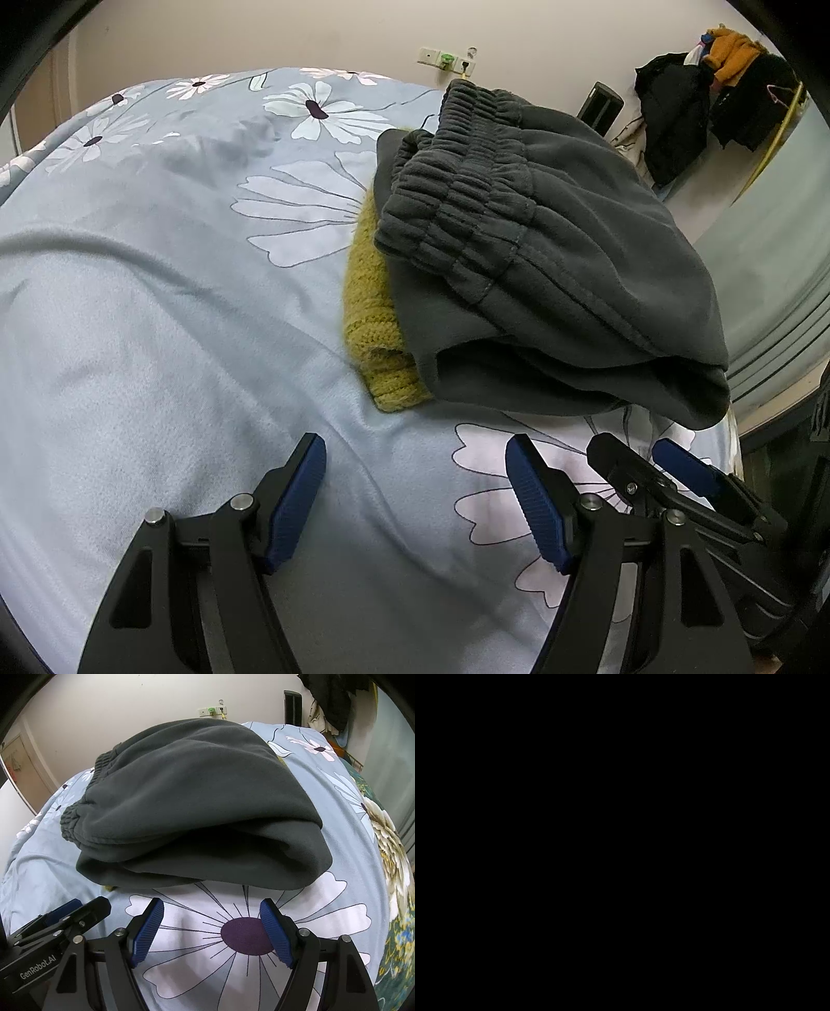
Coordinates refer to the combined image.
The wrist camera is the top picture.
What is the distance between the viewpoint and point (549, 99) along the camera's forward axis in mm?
1014

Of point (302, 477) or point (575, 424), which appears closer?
point (302, 477)

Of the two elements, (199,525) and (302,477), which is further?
(302,477)

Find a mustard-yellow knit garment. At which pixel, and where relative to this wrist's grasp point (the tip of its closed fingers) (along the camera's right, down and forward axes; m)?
(371,316), offset (-0.016, -0.051, 0.000)

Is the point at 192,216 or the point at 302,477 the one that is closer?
the point at 302,477

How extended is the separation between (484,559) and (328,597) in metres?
0.07

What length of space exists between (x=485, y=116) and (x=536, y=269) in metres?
0.09

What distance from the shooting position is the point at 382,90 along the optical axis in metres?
0.37

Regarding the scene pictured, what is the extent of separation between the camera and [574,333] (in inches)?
3.97

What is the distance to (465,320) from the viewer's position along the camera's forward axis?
0.10 metres

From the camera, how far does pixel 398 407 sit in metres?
0.14

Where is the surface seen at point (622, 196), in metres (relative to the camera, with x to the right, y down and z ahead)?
(0.111, -0.084, 0.126)

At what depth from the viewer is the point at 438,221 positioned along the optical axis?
93mm

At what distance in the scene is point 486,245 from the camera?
9.3 cm

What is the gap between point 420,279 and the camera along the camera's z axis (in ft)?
0.37

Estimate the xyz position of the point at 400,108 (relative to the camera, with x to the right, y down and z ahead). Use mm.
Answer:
(-16, -340, 343)

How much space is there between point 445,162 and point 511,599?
0.18 meters

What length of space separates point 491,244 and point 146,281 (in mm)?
132

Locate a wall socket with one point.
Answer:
(445, 56)
